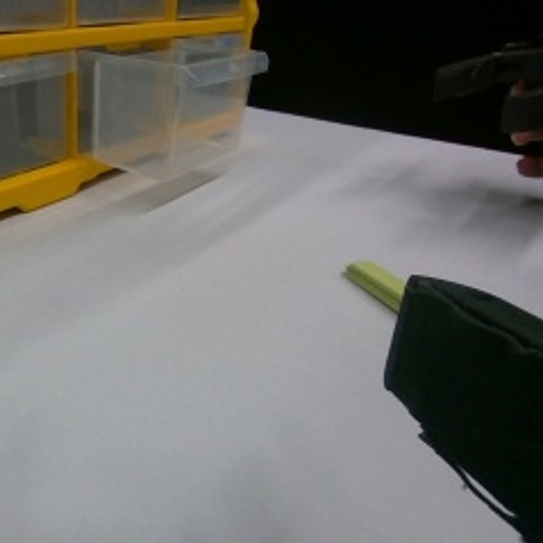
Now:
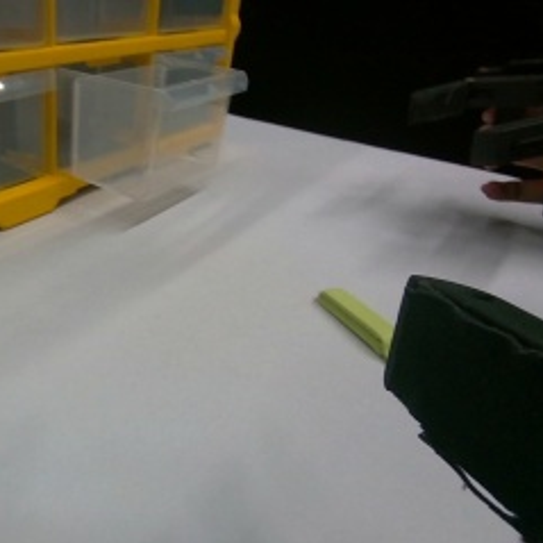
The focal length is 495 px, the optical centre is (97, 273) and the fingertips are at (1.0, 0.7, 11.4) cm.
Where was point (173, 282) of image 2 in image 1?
[196, 260]
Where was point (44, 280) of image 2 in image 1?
[67, 258]
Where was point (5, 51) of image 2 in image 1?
[28, 32]
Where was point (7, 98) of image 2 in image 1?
[30, 79]
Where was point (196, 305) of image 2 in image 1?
[220, 281]
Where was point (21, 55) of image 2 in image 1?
[43, 37]
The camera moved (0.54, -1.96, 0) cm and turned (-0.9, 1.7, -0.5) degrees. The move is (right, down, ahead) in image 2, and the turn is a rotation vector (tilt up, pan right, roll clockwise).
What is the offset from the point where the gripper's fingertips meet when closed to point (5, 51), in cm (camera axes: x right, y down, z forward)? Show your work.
In image 1: (28, 32)
Lens distortion: small
With the camera's turn undone = (28, 32) rotated by (0.9, -1.7, 0.5) degrees = (15, 21)
Disparity in y = 21 - 51 = -30 px
Pixels from centre = 21 - 273 = -252 px
Depth = (focal length · move down - pixels from centre · move ahead) / disparity = (495 · (-1.96) - (-252) · 0) / (-30) = (-970.2 - 0) / (-30) = -970.2 / (-30) = 32.3 cm
Right of the camera = (x - centre x) · depth / focal length = (5 - 97) · 32.3 / 495 = -6.0 cm
Down from the camera = (y - centre y) · depth / focal length = (51 - 273) · 32.3 / 495 = -14.5 cm
From the fingertips = (right, down, depth) - fingertips = (-6.0, -14.5, 32.3) - (1.0, 0.7, 11.4) = (-7.0, -15.2, 20.9) cm
Would the fingertips close on that exact spot? no
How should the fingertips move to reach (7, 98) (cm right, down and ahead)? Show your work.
In image 1: (30, 79)
Lens distortion: small
With the camera's turn undone = (30, 79) rotated by (0.9, -1.7, 0.5) degrees = (16, 68)
Disparity in y = 68 - 98 = -30 px
Pixels from centre = 68 - 273 = -205 px
Depth = (focal length · move down - pixels from centre · move ahead) / disparity = (495 · (-1.96) - (-205) · 0) / (-30) = (-970.2 - 0) / (-30) = -970.2 / (-30) = 32.3 cm
Right of the camera = (x - centre x) · depth / focal length = (7 - 97) · 32.3 / 495 = -5.9 cm
Down from the camera = (y - centre y) · depth / focal length = (98 - 273) · 32.3 / 495 = -11.4 cm
From the fingertips = (right, down, depth) - fingertips = (-5.9, -11.4, 32.3) - (1.0, 0.7, 11.4) = (-6.9, -12.1, 20.9) cm
Would the fingertips close on that exact spot? no
